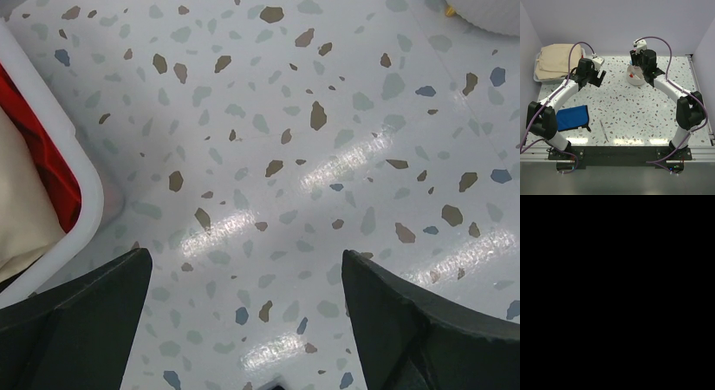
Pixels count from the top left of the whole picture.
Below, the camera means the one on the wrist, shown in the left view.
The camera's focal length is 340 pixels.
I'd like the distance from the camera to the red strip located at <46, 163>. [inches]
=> 8.8 in.
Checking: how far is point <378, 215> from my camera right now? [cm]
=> 28.4 cm.
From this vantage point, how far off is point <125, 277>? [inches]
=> 4.7 in.
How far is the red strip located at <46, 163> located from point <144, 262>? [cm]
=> 13.6 cm.
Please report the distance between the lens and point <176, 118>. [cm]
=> 31.5 cm.
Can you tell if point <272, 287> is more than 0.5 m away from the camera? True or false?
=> False.
